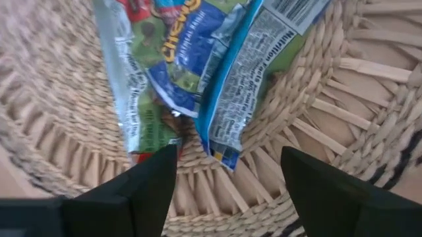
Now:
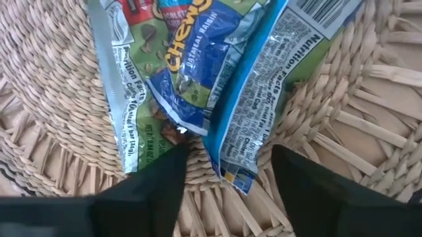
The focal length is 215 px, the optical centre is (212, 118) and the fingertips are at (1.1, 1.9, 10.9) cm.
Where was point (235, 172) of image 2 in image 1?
[222, 152]
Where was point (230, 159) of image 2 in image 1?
[218, 139]
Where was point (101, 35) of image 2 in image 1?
[106, 32]
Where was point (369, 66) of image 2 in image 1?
[338, 59]
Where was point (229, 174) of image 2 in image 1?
[217, 154]
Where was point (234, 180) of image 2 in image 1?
[222, 158]
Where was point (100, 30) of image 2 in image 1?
[105, 28]
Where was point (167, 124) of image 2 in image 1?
[165, 110]
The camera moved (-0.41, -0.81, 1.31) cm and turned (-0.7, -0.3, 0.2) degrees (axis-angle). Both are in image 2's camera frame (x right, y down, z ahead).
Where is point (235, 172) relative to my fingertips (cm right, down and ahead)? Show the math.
Match in image 1: (222, 152)
Lens distortion: small
Without the rotation = (222, 152) rotated by (0.7, 0.3, -0.2) degrees = (223, 149)
Disparity in y = 149 - 172 = -23 px
Pixels from centre = 149 - 118 = 31 px
Depth = (focal length * move down - pixels from centre * move ahead) / disparity = (215 * (-0.81) - 31 * 1.31) / (-23) = (-174.15 - 40.61) / (-23) = -214.76 / (-23) = 9.3 cm
Right of the camera = (x - centre x) * depth / focal length = (235 - 212) * 9.3 / 215 = 1.0 cm
Down from the camera = (y - centre y) * depth / focal length = (172 - 118) * 9.3 / 215 = 2.3 cm
Offset = (right, down, depth) - fingertips = (1.0, 2.3, 9.3) - (1.1, 1.9, 10.9) = (-0.1, 0.4, -1.6) cm
Between the fingers? yes
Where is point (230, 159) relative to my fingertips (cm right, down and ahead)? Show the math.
Match in image 1: (218, 139)
Lens distortion: small
Without the rotation = (218, 139) rotated by (0.7, 0.3, -0.2) degrees = (219, 136)
Disparity in y = 136 - 159 = -23 px
Pixels from centre = 136 - 118 = 18 px
Depth = (focal length * move down - pixels from centre * move ahead) / disparity = (215 * (-0.81) - 18 * 1.31) / (-23) = (-174.15 - 23.58) / (-23) = -197.73 / (-23) = 8.6 cm
Right of the camera = (x - centre x) * depth / focal length = (230 - 212) * 8.6 / 215 = 0.7 cm
Down from the camera = (y - centre y) * depth / focal length = (159 - 118) * 8.6 / 215 = 1.6 cm
Offset = (right, down, depth) - fingertips = (0.7, 1.6, 8.6) - (1.1, 1.9, 10.9) = (-0.4, -0.3, -2.3) cm
Between the fingers? maybe
